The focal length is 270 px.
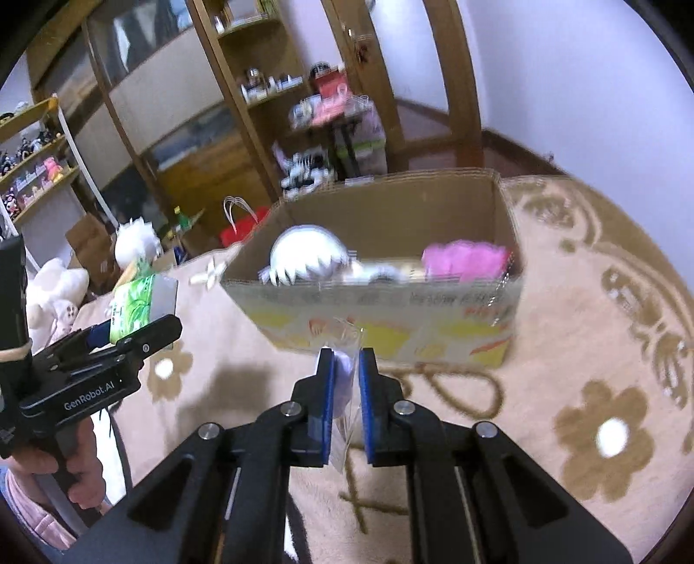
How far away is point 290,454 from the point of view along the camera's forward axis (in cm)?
6.5

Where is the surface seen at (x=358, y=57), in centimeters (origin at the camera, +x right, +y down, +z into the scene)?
(8.3, -149.8, 126.2)

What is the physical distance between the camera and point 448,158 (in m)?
1.578

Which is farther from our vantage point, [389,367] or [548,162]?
[548,162]

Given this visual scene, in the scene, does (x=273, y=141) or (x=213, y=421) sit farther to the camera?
(x=273, y=141)

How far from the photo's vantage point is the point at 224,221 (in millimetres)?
1482

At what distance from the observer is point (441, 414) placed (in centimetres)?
18.8

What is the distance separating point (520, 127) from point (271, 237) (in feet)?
5.805

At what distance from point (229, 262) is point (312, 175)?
44.81 inches

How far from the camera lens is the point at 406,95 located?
154.7cm

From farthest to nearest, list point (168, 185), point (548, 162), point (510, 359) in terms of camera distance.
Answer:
point (168, 185) > point (548, 162) > point (510, 359)

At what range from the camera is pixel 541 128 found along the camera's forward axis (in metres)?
1.011

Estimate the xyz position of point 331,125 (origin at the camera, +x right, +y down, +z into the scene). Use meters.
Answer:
(-0.067, -0.728, 1.039)

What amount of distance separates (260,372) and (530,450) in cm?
27.4

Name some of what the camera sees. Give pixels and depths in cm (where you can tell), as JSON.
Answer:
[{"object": "small clear plastic bag", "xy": [345, 390]}, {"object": "pink plush", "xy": [464, 259]}, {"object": "open cardboard box", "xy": [390, 312], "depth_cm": 18.5}, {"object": "white plush", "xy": [303, 255], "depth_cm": 21.9}]

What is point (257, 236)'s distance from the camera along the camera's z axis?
0.293 m

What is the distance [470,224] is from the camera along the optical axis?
0.259 m

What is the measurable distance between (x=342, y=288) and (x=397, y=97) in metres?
2.076
